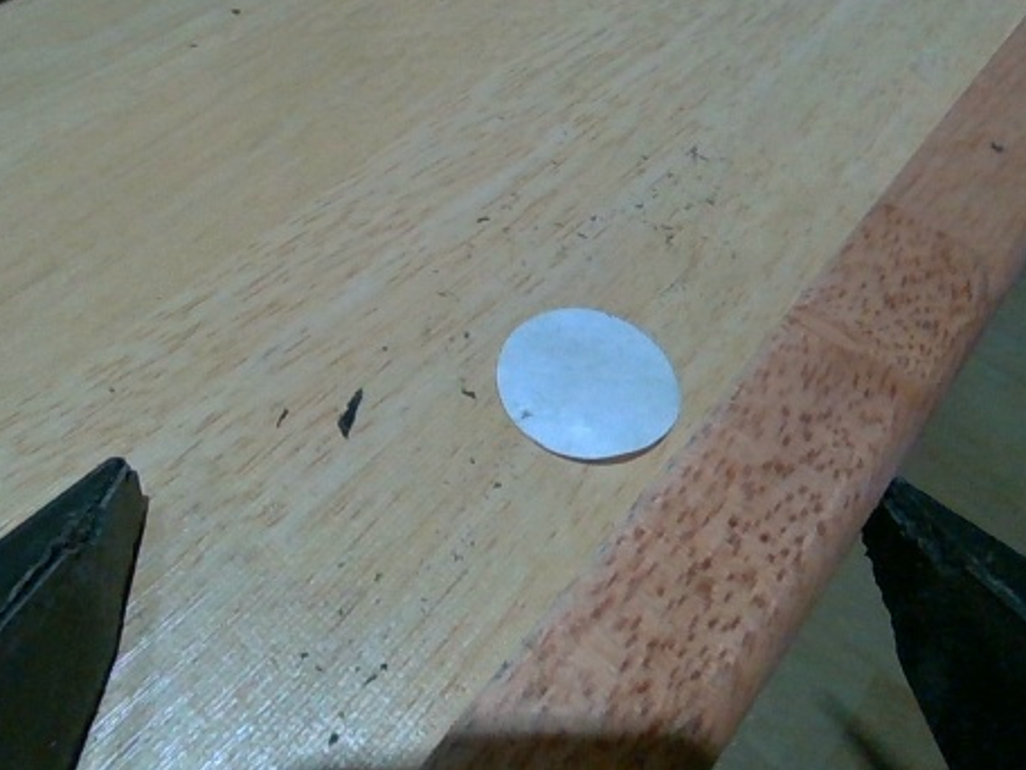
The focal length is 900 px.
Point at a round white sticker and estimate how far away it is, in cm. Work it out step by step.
Location: (590, 381)
Edge pixels: (498, 386), (678, 386)
Size in pixels = 678 - 498 = 180 px
True size ≈ 2.4 cm
Distance = focal length · true size / size in pixels = 900 · 2.4 / 180 = 12.0 cm
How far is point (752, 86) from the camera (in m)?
0.16
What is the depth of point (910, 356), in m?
0.12
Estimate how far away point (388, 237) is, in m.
0.14
